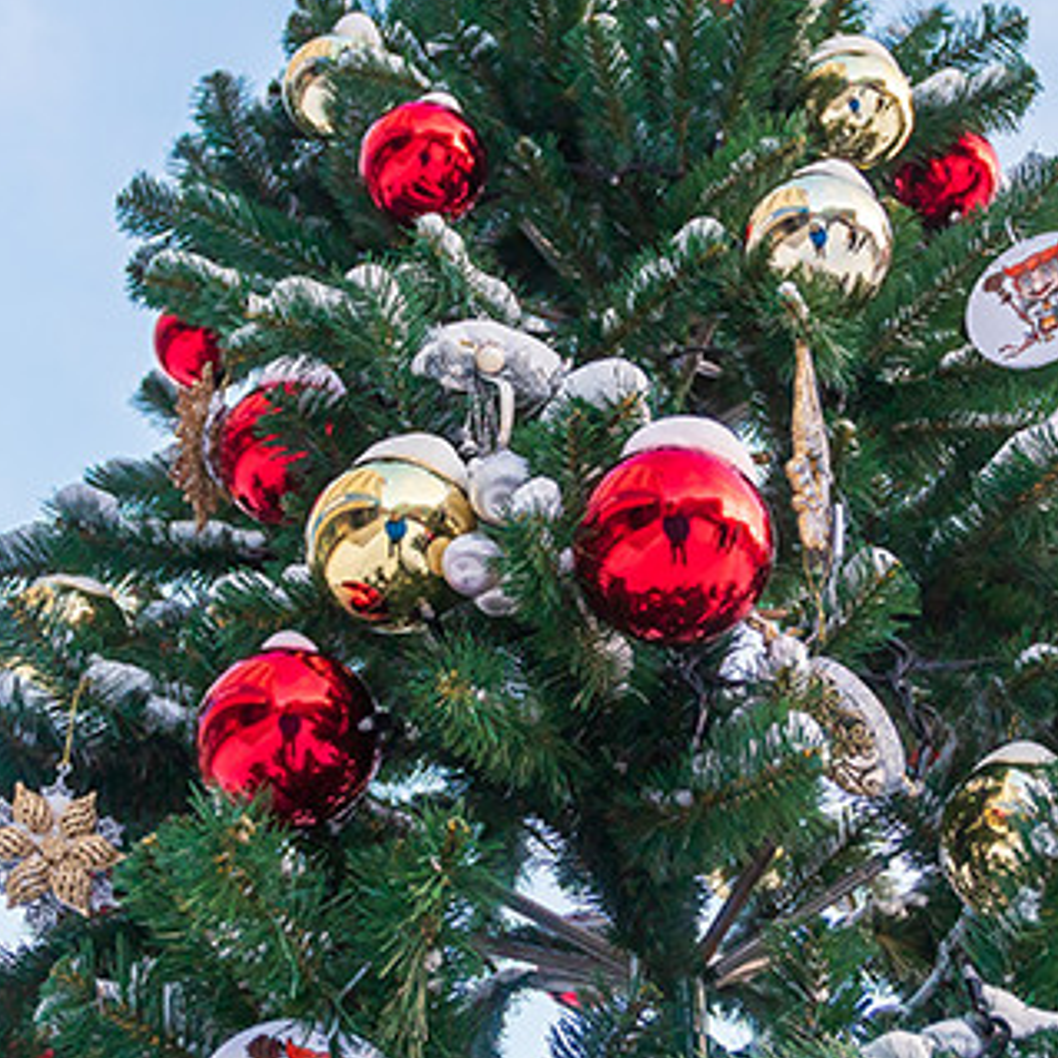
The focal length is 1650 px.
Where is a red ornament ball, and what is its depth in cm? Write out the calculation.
Position in the image: (674, 545)
Endpoints: (611, 625), (737, 469)
Span in pixels = √((737 − 611)² + (625 − 469)²) = 201 px
Physical span ≈ 13.6 cm
Distance from the camera = focal length × physical span / span in pixels = 1650 × 13.6 / 201 = 111.6 cm
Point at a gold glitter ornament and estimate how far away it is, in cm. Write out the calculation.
Position in the image: (389, 529)
Endpoints: (356, 615), (432, 436)
Span in pixels = √((432 − 356)² + (615 − 436)²) = 194 px
Physical span ≈ 14.4 cm
Distance from the camera = focal length × physical span / span in pixels = 1650 × 14.4 / 194 = 122.5 cm
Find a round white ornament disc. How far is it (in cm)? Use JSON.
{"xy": [1039, 300], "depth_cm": 150.2}
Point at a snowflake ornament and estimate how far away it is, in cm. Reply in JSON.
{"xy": [48, 854], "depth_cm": 121.4}
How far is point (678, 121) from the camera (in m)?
1.70
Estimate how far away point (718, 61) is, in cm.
170.6
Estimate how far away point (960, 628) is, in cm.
155.7
